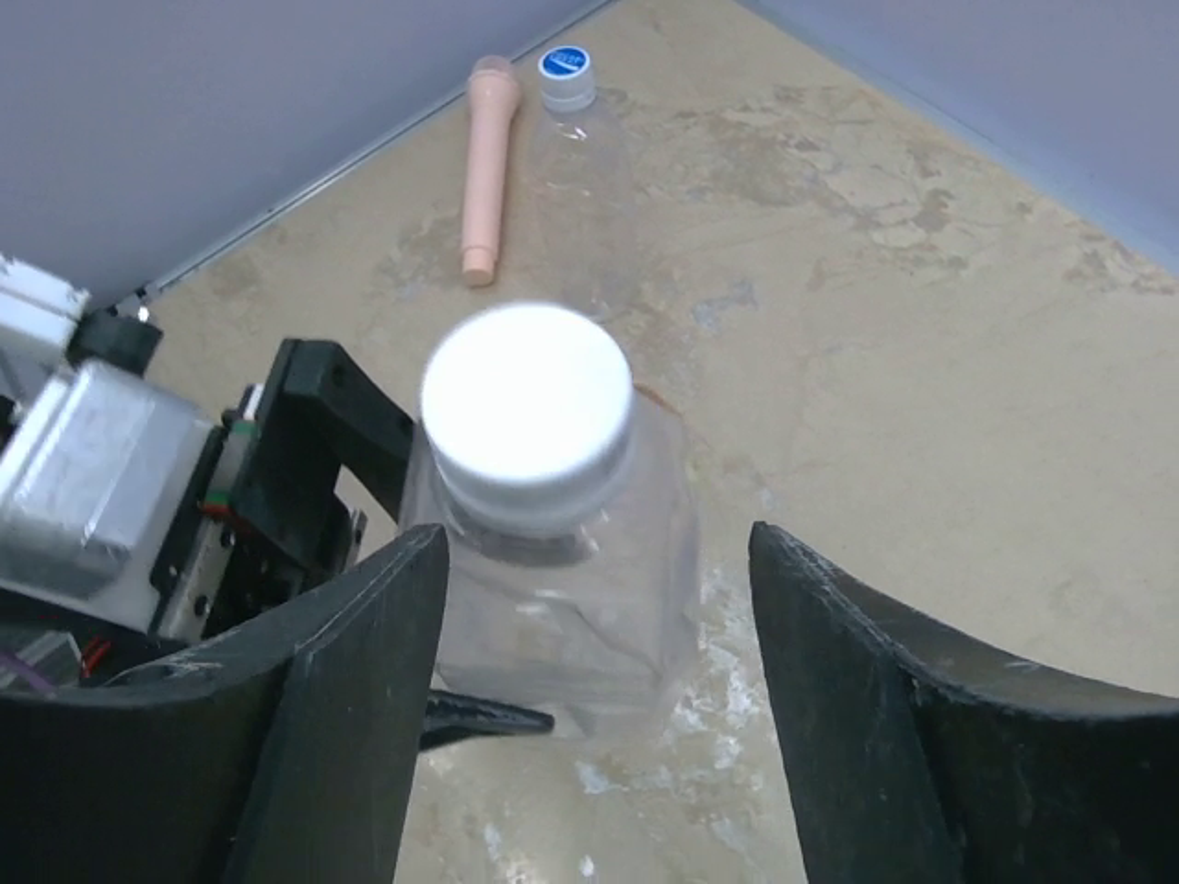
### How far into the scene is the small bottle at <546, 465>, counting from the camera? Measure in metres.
Depth: 0.125 metres.

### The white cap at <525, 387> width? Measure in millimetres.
Close to 36 millimetres.

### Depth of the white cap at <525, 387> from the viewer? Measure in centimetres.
The depth is 13.1 centimetres.

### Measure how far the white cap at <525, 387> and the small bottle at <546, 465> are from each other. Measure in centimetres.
Straight line: 1.6 centimetres.

